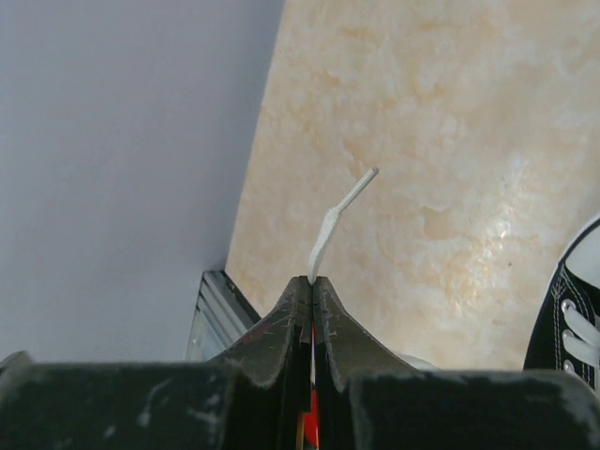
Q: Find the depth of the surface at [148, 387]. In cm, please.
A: 3.3 centimetres
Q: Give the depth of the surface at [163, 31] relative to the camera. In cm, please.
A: 51.8 centimetres
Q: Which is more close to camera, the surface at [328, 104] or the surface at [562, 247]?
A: the surface at [562, 247]
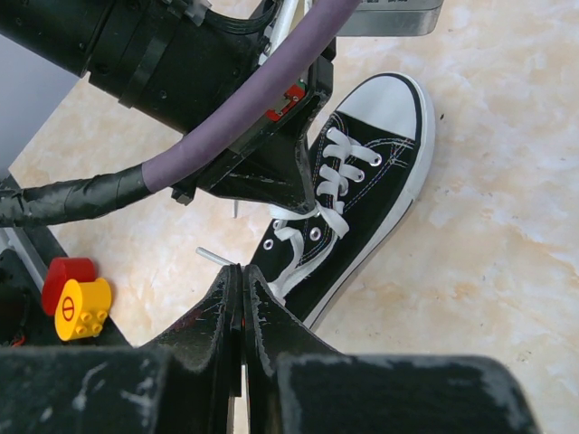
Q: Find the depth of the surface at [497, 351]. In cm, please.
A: 25.1 centimetres
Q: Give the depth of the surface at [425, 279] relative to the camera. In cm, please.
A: 28.2 centimetres
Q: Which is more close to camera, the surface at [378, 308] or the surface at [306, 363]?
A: the surface at [306, 363]
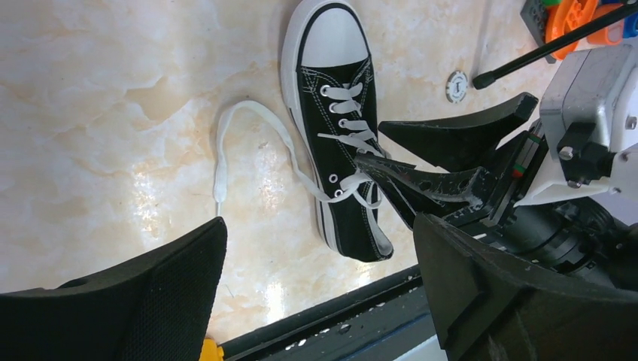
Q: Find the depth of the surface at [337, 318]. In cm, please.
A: 41.6 centimetres
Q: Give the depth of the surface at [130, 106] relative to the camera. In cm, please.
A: 23.1 centimetres
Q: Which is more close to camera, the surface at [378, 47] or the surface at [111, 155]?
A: the surface at [111, 155]
